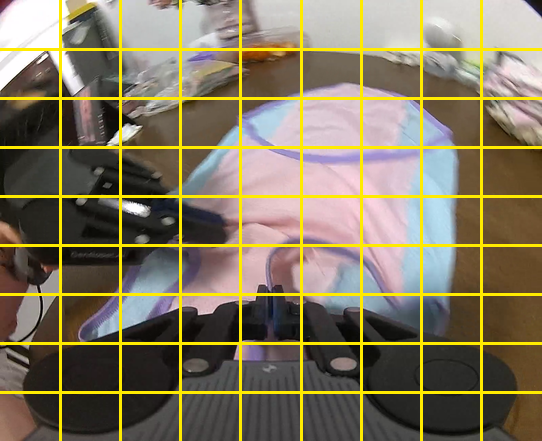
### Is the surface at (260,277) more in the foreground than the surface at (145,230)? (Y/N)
N

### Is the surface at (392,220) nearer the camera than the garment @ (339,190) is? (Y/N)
Y

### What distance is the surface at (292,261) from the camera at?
Looks like 18.6cm.

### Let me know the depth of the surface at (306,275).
17.6cm, roughly.

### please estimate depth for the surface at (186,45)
It's about 106.2cm away.

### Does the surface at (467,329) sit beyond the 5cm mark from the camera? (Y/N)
Y

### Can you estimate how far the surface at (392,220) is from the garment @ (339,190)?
They're about 5.7cm apart.

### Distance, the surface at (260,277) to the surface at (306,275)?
About 3.3cm.

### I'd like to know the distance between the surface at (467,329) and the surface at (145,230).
roughly 22.0cm

